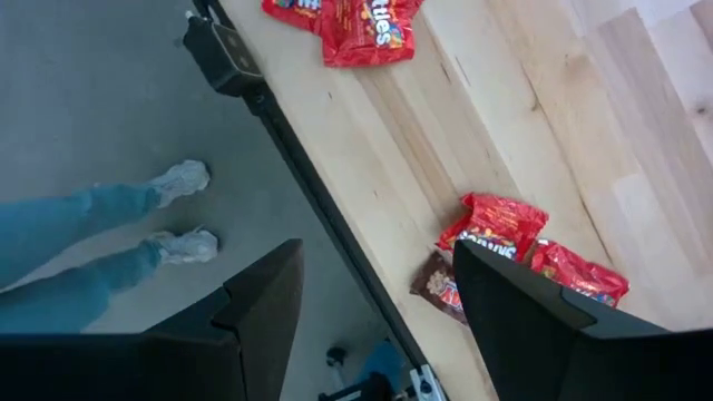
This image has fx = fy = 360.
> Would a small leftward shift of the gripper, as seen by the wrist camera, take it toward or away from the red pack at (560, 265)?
away from
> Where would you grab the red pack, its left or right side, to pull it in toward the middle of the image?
left
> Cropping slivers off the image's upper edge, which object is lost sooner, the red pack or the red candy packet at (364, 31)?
the red candy packet
